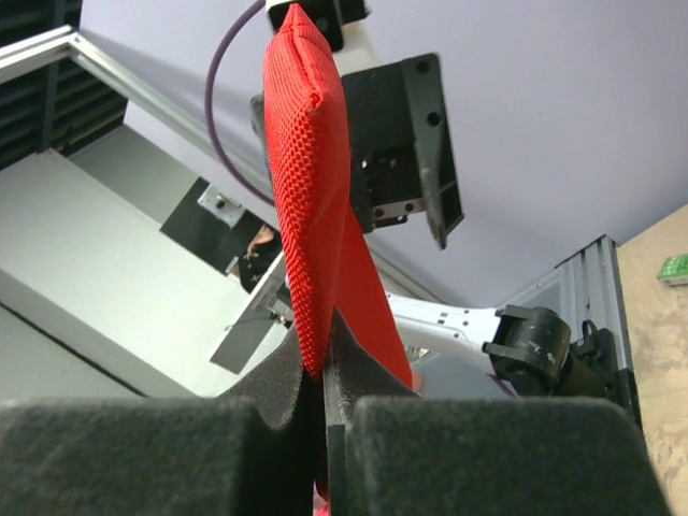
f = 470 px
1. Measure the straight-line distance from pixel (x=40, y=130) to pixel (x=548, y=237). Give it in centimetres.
309.1 cm
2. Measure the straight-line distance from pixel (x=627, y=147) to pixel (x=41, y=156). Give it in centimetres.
322.7 cm
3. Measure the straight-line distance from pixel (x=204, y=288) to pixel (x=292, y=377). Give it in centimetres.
299.4 cm
